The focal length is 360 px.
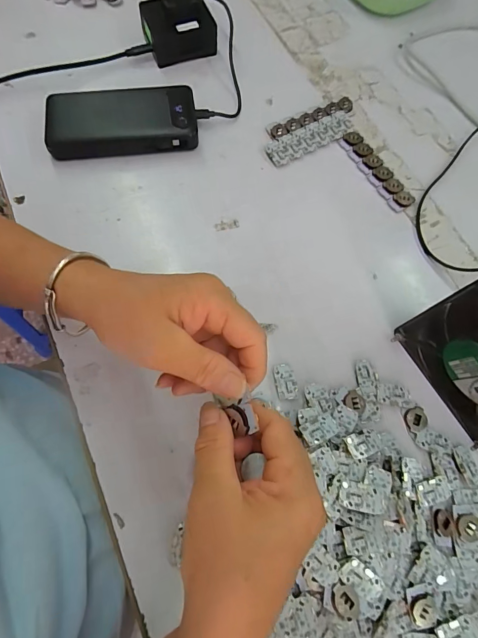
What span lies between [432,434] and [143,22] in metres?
0.54

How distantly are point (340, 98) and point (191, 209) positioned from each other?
232 millimetres

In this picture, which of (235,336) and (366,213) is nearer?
(235,336)

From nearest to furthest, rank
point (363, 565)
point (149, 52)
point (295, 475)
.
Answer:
point (295, 475) < point (363, 565) < point (149, 52)

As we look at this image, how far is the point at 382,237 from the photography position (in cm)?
37.3

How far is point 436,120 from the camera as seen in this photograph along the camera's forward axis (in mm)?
428

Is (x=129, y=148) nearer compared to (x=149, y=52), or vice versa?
(x=129, y=148)

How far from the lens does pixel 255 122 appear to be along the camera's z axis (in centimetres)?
40.6

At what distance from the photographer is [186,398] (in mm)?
302

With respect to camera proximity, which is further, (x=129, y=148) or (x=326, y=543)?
(x=129, y=148)

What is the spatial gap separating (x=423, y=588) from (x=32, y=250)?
36.1 cm

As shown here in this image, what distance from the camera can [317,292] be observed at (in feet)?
1.15

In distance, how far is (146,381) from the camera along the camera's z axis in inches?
12.02

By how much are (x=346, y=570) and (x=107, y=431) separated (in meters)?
0.20

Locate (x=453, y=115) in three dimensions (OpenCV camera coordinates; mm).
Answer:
(251, -239, 428)

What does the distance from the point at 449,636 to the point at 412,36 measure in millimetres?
634

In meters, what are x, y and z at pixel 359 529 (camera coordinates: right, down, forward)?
(0.083, 0.147, 0.258)

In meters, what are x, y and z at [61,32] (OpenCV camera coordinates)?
(-0.218, -0.352, 0.422)

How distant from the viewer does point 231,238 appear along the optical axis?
1.176 ft

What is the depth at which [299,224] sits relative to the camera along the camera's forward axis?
14.55 inches

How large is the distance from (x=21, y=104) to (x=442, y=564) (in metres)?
0.59

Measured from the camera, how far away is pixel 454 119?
0.43 metres

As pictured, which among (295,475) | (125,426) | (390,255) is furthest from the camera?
(390,255)
